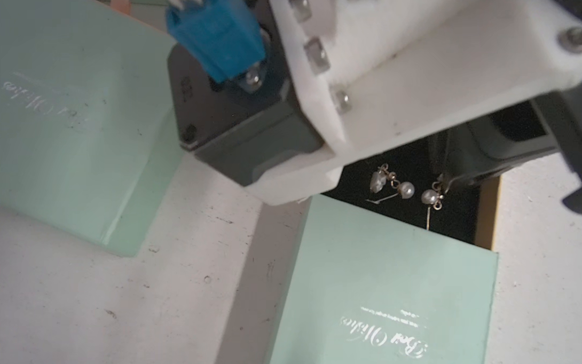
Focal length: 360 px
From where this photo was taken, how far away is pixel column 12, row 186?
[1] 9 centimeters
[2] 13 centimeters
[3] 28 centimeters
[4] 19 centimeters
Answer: 2
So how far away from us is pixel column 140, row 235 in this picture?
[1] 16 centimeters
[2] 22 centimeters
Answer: 1
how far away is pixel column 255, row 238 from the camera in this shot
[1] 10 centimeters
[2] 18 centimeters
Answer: 2
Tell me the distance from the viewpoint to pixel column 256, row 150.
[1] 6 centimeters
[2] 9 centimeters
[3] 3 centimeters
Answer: 2
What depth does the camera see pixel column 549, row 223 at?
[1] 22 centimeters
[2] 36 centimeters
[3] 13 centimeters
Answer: 1
